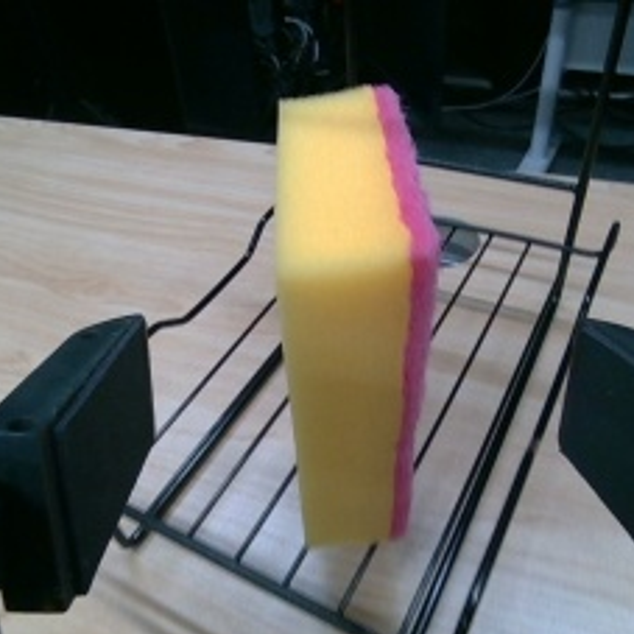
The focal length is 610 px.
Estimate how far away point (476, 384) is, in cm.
26.4
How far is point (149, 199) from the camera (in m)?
0.413
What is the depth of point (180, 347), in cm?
30.3
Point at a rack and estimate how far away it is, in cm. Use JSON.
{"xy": [395, 593], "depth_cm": 20.3}
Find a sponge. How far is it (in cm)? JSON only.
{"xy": [356, 233], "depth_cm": 11.0}
